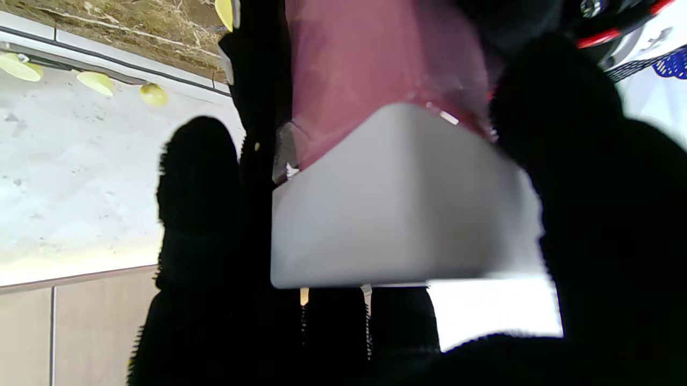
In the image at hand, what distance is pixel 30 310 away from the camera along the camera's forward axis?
1.022 feet

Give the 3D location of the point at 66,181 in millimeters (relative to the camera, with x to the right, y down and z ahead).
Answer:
(-333, -13, 362)

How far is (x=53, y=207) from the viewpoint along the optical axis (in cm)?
34.4

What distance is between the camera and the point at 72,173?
0.369 metres

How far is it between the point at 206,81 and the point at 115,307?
413mm

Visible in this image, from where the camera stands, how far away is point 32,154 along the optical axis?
0.348 m

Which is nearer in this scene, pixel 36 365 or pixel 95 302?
pixel 36 365

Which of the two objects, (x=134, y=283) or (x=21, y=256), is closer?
(x=21, y=256)

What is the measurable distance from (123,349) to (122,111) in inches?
13.38

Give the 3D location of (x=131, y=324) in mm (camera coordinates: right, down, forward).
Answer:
(-269, 177, 387)

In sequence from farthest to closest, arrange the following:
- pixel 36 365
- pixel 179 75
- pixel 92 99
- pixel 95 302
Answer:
pixel 179 75 > pixel 92 99 > pixel 95 302 > pixel 36 365

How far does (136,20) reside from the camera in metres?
0.409

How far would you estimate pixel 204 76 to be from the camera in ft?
1.857

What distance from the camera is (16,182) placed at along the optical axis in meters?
0.327

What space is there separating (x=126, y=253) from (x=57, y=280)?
0.243 feet

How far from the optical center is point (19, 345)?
0.300 m

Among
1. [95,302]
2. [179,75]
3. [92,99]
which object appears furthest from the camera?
[179,75]

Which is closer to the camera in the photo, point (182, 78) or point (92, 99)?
point (92, 99)

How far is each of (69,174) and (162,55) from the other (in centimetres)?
24.8

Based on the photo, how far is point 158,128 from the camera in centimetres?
47.3

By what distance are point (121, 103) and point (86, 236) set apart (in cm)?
21.3

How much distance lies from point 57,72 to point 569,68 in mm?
576

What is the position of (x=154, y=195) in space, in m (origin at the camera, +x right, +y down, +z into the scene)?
(-0.265, 0.005, 0.433)
